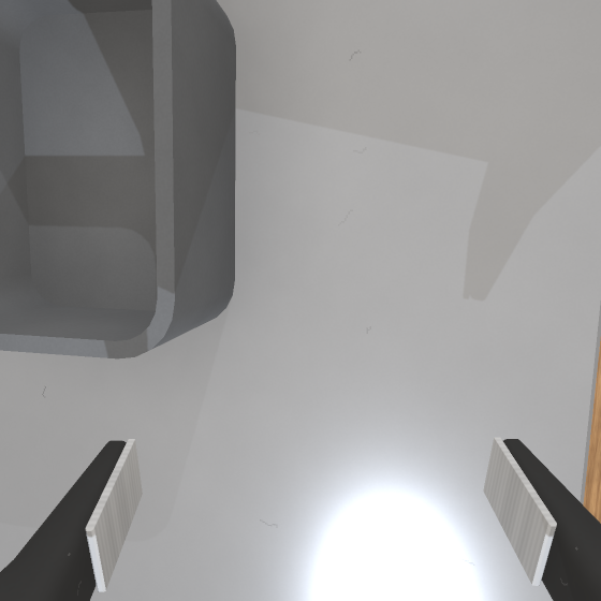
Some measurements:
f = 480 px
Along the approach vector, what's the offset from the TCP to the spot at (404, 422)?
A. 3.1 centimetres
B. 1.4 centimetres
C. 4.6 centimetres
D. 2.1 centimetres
C
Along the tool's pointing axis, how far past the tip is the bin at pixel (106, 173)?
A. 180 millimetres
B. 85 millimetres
B
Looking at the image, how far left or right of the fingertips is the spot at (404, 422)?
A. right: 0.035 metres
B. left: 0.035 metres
A
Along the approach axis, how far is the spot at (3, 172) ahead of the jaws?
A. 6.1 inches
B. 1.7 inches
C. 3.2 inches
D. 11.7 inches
C
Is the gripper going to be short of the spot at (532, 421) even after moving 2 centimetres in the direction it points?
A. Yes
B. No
A
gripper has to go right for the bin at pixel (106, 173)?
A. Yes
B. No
B
